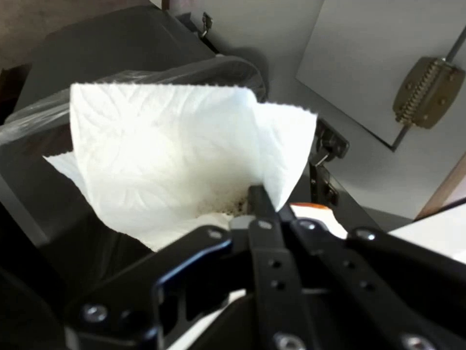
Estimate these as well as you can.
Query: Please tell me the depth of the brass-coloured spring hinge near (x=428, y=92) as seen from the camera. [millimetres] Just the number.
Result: 277
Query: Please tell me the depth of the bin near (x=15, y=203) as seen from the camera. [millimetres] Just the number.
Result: 501
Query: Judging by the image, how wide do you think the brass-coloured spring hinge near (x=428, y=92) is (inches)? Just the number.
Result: 1.6
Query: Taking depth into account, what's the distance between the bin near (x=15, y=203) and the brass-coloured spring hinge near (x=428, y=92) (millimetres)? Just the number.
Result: 501
